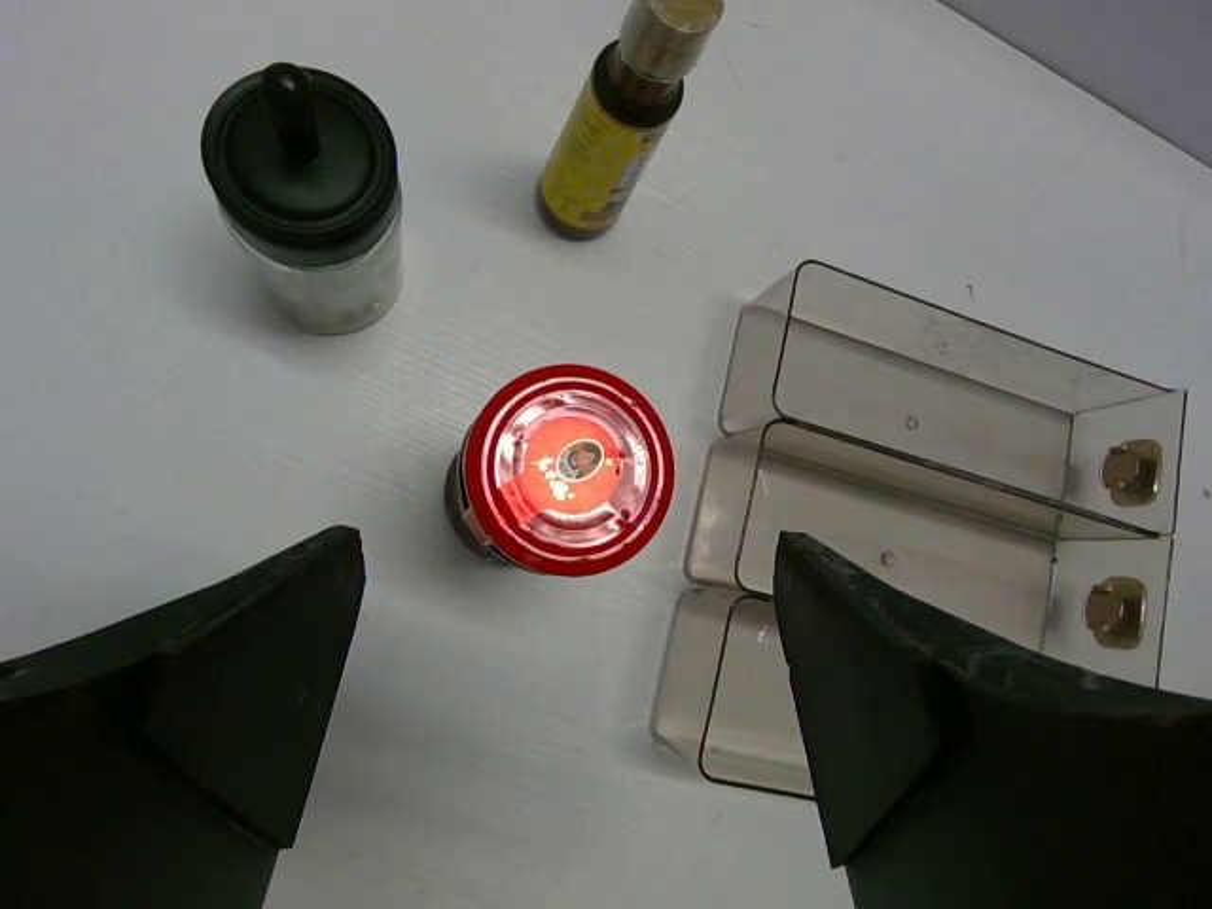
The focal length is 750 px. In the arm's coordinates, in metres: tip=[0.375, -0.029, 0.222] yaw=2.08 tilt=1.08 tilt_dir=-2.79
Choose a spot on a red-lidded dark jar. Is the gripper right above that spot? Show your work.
Red-lidded dark jar: pixel (563, 472)
Going straight down, the gripper lands at: (504, 558)
Error right in the picture ≈ 0.017 m
Error up in the picture ≈ 0.027 m
Picture right, in the arm's axes = (cos(yaw), sin(yaw)) = (cos(2.08), sin(2.08)) = (-0.487, 0.873)
Picture up, in the arm's axes = (-sin(yaw), cos(yaw)) = (-0.873, -0.487)
Move = error right · picture right + error up · picture up = 0.017 · (-0.487, 0.873) + 0.027 · (-0.873, -0.487) = (-0.032, 0.002) m
New position = tip + move = (0.375, -0.029) + (-0.032, 0.002) = (0.343, -0.027) m
Length of the move = √((-0.032)² + 0.002²) = 0.032 m
Lined up (within 0.02 m)? 0.032 ≥ 0.02, so no
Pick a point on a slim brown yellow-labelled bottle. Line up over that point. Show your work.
Slim brown yellow-labelled bottle: pixel (616, 133)
Going straight down, the gripper lands at: (504, 558)
Error right in the picture ≈ 0.044 m
Error up in the picture ≈ 0.165 m
Picture right, in the arm's axes = (cos(yaw), sin(yaw)) = (cos(2.08), sin(2.08)) = (-0.487, 0.873)
Picture up, in the arm's axes = (-sin(yaw), cos(yaw)) = (-0.873, -0.487)
Move = error right · picture right + error up · picture up = 0.044 · (-0.487, 0.873) + 0.165 · (-0.873, -0.487) = (-0.165, -0.042) m
New position = tip + move = (0.375, -0.029) + (-0.165, -0.042) = (0.210, -0.071) m
Length of the move = √((-0.165)² + (-0.042)²) = 0.170 m
Already lined up (within 0.02 m)? 0.170 ≥ 0.02, so no
